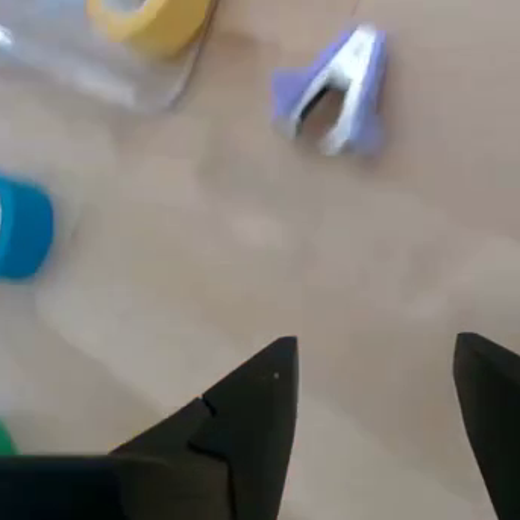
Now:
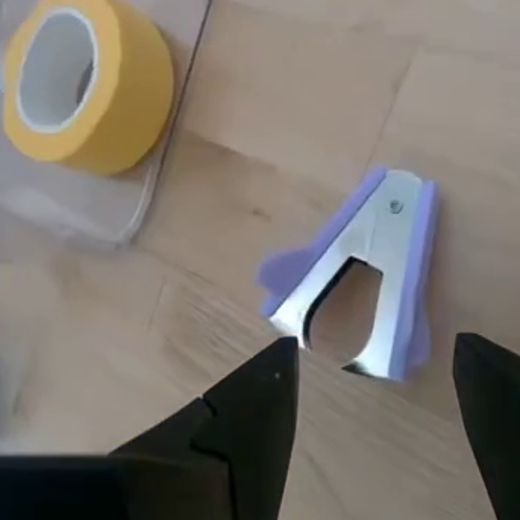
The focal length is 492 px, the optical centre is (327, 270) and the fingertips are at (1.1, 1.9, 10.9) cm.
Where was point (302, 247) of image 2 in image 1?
[299, 73]
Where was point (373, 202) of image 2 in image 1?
[345, 48]
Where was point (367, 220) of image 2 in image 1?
[340, 61]
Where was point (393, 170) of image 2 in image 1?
[359, 26]
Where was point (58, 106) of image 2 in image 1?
[125, 4]
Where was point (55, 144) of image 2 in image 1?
[126, 23]
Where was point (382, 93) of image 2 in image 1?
out of view
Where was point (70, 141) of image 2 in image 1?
[138, 20]
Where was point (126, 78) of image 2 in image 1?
out of view
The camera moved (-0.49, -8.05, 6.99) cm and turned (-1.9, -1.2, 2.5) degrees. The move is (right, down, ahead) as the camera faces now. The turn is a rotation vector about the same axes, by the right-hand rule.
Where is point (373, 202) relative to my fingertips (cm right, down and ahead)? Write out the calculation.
In image 1: (345, 48)
Lens distortion: small
With the camera's turn undone = (345, 48) rotated by (1.9, 1.2, -2.5) degrees = (345, 27)
Parallax in y = 27 - 202 = -175 px
Pixels from centre = 27 - 270 = -243 px
Depth = (focal length * move down - pixels from centre * move ahead) / parallax = (492 * (-8.05) - (-243) * 6.99) / (-175) = (-3960.6 - (-1698.57)) / (-175) = -2262.03 / (-175) = 12.9 cm
Right of the camera = (x - centre x) * depth / focal length = (373 - 327) * 12.9 / 492 = 1.2 cm
Down from the camera = (y - centre y) * depth / focal length = (202 - 270) * 12.9 / 492 = -1.8 cm
From the fingertips = (right, down, depth) - fingertips = (1.2, -1.8, 12.9) - (1.1, 1.9, 10.9) = (0.1, -3.7, 2.0) cm
Would closing now pinch that exact spot? no
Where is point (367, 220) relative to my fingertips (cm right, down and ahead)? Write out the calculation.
In image 1: (340, 61)
Lens distortion: small
With the camera's turn undone = (340, 61) rotated by (1.9, 1.2, -2.5) degrees = (341, 41)
Parallax in y = 41 - 220 = -179 px
Pixels from centre = 41 - 270 = -229 px
Depth = (focal length * move down - pixels from centre * move ahead) / parallax = (492 * (-8.05) - (-229) * 6.99) / (-179) = (-3960.6 - (-1600.71)) / (-179) = -2359.89 / (-179) = 13.2 cm
Right of the camera = (x - centre x) * depth / focal length = (367 - 327) * 13.2 / 492 = 1.1 cm
Down from the camera = (y - centre y) * depth / focal length = (220 - 270) * 13.2 / 492 = -1.3 cm
From the fingertips = (right, down, depth) - fingertips = (1.1, -1.3, 13.2) - (1.1, 1.9, 10.9) = (0.0, -3.2, 2.3) cm
Would closing now pinch that exact spot? no
